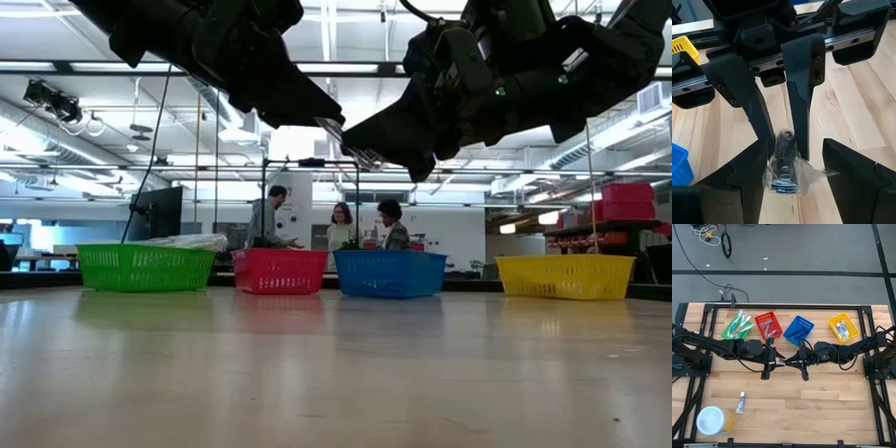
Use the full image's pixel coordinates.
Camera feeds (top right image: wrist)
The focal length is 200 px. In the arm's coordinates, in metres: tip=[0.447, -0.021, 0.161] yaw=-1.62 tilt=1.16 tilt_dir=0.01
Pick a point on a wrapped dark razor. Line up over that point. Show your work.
Wrapped dark razor: pixel (784, 163)
Spot straight below the gripper: (797, 155)
Error right in the picture ≈ -0.008 m
Error up in the picture ≈ -0.007 m
Picture right, in the arm's axes = (cos(yaw), sin(yaw)) = (cos(-1.62), sin(-1.62)) = (-0.049, -0.999)
Picture up, in the arm's axes = (-sin(yaw), cos(yaw)) = (0.999, -0.049)
Move = error right × picture right + error up × picture up = -0.008 × (-0.049, -0.999) + (-0.007) × (0.999, -0.049) = (-0.007, 0.008) m
Goal = tip + move = (0.447, -0.021) + (-0.007, 0.008) = (0.440, -0.013) m
Length of the move = √((-0.007)² + 0.008²) = 0.011 m
Lined up to begin with (within 0.02 m)? 0.011 < 0.02, so yes
